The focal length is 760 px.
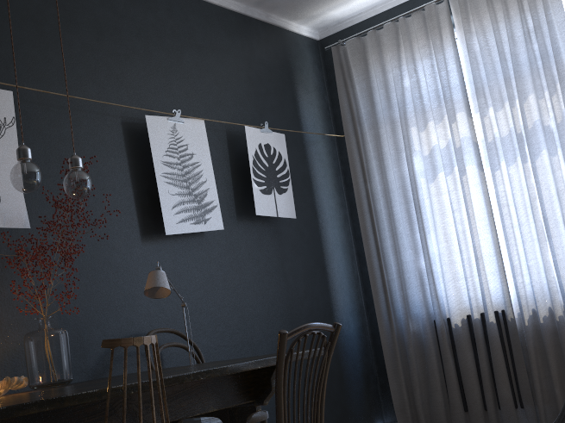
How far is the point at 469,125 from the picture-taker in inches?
193

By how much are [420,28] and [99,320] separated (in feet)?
9.54

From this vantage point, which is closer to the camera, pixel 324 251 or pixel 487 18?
pixel 487 18

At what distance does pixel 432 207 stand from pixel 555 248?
833 millimetres

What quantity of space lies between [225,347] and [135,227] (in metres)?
0.89

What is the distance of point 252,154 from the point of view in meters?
4.71

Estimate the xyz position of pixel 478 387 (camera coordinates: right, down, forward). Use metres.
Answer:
(1.22, 1.10, 4.82)

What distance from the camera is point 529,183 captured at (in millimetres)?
4610

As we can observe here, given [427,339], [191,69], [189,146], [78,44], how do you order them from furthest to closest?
[427,339] > [191,69] > [189,146] > [78,44]

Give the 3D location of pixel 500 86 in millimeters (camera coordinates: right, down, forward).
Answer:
(1344, -771, 4782)

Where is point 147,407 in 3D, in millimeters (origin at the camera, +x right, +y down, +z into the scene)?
(-443, 644, 2495)

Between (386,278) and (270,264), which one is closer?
(270,264)

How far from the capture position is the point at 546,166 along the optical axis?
15.1 ft

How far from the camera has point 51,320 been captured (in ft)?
11.3

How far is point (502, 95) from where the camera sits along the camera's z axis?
4.77 meters

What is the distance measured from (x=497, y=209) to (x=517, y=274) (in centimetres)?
42

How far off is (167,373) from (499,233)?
9.18 feet

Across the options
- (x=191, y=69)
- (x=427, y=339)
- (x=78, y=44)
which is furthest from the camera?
(x=427, y=339)

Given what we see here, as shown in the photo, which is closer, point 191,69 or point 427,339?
point 191,69

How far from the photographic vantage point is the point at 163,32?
448 centimetres

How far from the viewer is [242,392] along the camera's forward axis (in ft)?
9.41

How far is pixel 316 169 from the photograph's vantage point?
544cm

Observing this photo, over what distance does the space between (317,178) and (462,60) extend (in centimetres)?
126
